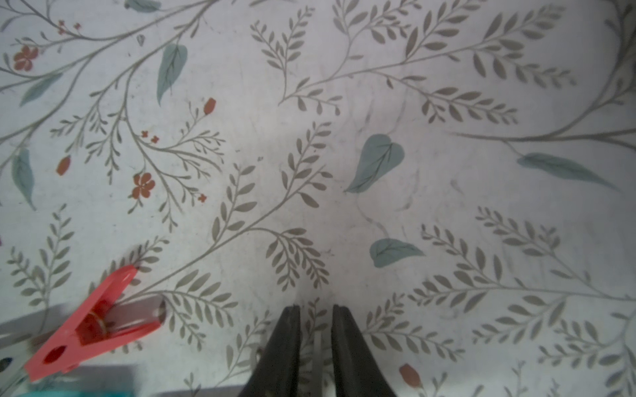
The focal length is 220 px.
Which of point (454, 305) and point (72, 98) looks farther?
point (72, 98)

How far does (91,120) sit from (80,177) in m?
0.030

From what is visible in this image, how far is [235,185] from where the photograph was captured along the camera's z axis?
11.0 centimetres

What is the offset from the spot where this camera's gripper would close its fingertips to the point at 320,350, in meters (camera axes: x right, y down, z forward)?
(0.002, 0.013, 0.003)

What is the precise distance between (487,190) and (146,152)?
168mm

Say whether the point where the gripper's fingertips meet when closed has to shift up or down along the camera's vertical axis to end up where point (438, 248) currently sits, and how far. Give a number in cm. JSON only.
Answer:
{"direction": "up", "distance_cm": 2.8}

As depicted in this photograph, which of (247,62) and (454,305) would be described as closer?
(454,305)

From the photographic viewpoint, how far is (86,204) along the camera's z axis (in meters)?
0.116

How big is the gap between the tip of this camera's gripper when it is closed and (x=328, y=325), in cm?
0.8

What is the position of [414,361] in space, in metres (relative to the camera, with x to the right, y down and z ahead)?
(0.043, 0.066, 0.095)

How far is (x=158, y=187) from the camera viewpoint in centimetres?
11.4

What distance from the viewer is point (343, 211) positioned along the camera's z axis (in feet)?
0.343

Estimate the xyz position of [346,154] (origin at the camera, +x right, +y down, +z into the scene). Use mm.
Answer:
(15, -19, 108)

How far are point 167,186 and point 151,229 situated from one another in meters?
0.021

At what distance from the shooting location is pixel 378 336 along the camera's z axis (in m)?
0.097

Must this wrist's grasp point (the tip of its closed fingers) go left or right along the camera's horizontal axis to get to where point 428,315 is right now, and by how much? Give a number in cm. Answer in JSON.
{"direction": "right", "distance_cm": 4.9}

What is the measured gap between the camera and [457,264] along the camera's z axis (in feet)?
0.321

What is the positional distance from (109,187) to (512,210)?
19.6cm

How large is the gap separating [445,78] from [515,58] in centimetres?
3.4

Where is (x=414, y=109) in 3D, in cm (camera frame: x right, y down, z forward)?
(4.8, -3.9, 10.8)

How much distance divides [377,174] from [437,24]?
7.8 cm

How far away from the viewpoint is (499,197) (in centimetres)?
10.0

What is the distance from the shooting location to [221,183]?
4.37 inches

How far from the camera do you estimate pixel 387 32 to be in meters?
0.113
